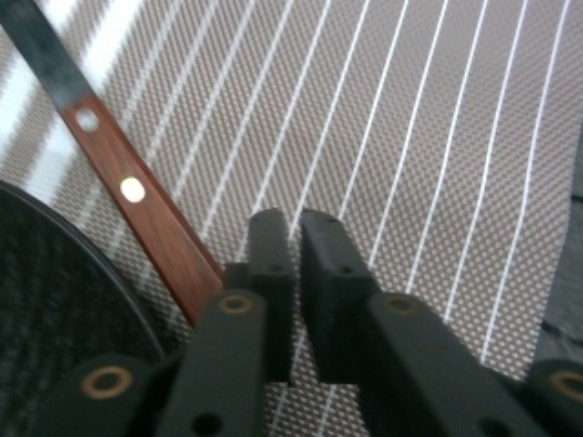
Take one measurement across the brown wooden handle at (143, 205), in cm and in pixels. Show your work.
Actual span ≈ 1.3 cm
Opposite edges: (125, 217), (164, 193)
Span in the image = √((164 - 125)² + (217 - 193)²) = 46 px
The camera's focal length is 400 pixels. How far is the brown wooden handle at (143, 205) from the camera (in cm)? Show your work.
Distance = focal length × actual span / span in the image = 400 × 1.3 / 46 = 11.3 cm
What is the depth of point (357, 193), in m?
0.125
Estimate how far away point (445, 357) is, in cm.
5.6
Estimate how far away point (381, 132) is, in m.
0.129
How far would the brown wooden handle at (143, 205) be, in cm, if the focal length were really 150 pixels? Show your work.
Distance = focal length × actual span / span in the image = 150 × 1.3 / 46 = 4.2 cm
